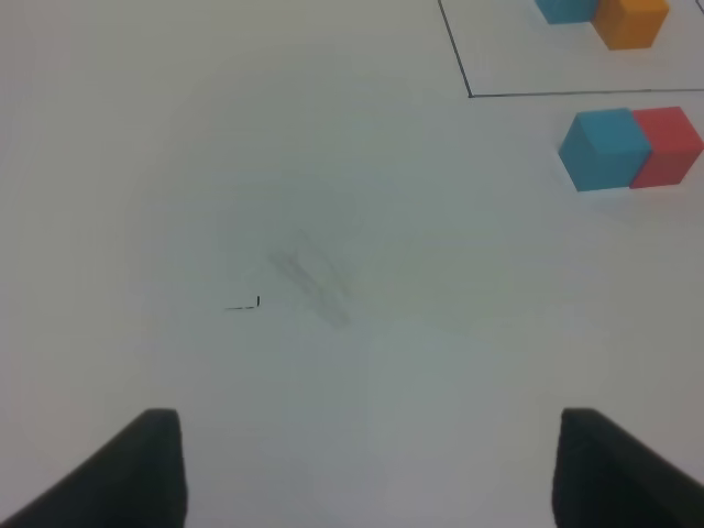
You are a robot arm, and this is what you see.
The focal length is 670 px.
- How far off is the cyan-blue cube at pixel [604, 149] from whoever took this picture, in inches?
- The camera is 17 in from the cyan-blue cube at pixel [604, 149].
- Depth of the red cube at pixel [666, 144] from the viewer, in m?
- That's 0.44 m.
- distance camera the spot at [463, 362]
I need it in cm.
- Its depth is about 38 cm.
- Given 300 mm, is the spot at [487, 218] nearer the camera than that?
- nope
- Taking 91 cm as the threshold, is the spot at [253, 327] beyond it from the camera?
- nope
